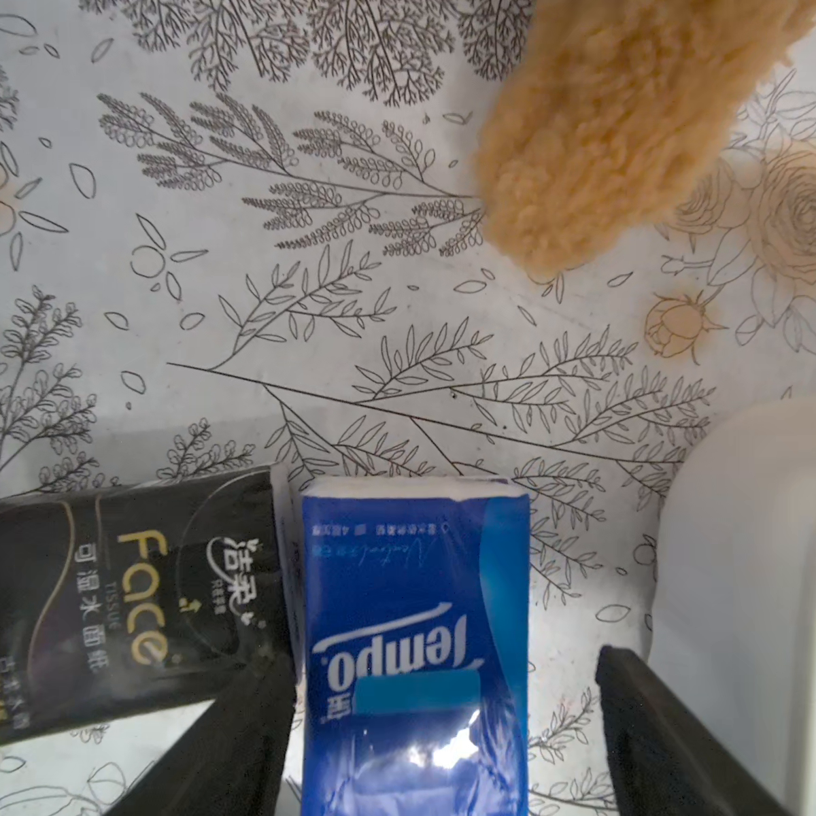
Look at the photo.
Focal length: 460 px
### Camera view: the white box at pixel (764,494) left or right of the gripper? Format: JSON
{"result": "right"}

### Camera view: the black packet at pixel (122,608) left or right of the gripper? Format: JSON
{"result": "left"}

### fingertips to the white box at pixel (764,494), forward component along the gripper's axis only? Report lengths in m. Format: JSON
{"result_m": 0.012}

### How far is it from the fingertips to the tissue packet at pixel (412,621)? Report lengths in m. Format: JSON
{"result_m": 0.010}

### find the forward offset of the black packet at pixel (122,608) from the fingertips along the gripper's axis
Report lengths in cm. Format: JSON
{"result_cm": 0.6}

